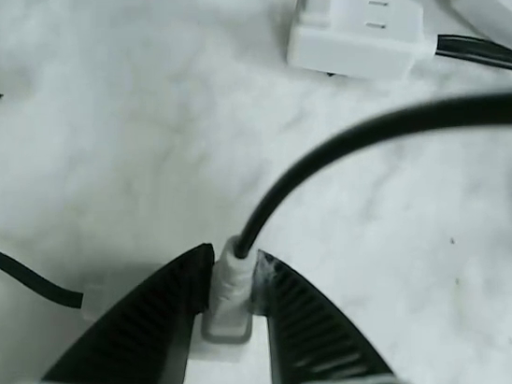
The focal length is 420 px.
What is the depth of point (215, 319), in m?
0.13
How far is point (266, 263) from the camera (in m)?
0.12
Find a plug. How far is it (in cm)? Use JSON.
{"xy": [226, 299], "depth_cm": 12.3}
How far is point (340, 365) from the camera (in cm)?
8.8
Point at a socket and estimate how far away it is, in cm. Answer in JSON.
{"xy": [355, 37], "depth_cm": 18.4}
